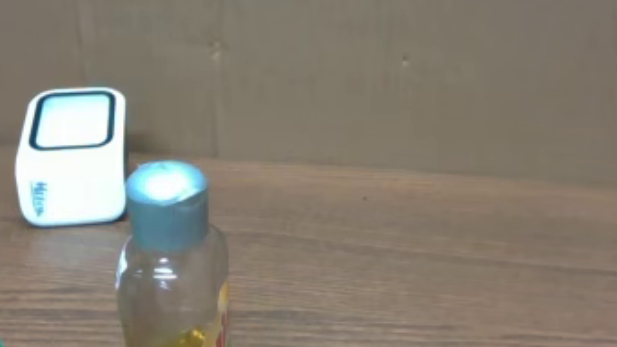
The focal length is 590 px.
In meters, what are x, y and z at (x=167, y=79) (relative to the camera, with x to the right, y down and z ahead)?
(-0.151, -0.101, 0.626)

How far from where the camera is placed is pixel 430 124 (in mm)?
611

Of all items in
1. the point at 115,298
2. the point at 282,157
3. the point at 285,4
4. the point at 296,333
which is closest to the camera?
the point at 296,333

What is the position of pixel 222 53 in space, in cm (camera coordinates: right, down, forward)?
(-9.0, -12.4, 60.8)

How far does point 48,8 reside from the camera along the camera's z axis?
24.09 inches

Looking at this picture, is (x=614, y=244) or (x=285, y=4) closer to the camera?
(x=614, y=244)

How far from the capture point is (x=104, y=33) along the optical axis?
24.24 inches

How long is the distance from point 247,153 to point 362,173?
12.8cm

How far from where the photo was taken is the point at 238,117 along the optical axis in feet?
2.081

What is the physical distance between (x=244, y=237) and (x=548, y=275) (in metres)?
0.244

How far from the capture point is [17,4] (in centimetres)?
61.5

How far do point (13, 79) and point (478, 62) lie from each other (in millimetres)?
502

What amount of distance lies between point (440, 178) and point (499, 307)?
0.214 metres

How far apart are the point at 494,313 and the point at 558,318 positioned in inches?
1.70

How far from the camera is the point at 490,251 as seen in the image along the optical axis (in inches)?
19.30

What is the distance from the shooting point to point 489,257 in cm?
48.1

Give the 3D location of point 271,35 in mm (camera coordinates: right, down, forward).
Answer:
(-38, -139, 595)

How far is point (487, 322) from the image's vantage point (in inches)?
15.95

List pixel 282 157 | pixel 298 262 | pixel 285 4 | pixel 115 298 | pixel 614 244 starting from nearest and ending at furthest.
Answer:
pixel 115 298 → pixel 298 262 → pixel 614 244 → pixel 285 4 → pixel 282 157

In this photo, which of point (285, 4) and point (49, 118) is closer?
point (49, 118)

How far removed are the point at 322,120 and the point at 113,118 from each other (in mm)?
213

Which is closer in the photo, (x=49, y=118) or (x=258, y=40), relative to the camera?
(x=49, y=118)

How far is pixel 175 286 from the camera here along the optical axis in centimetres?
22.3
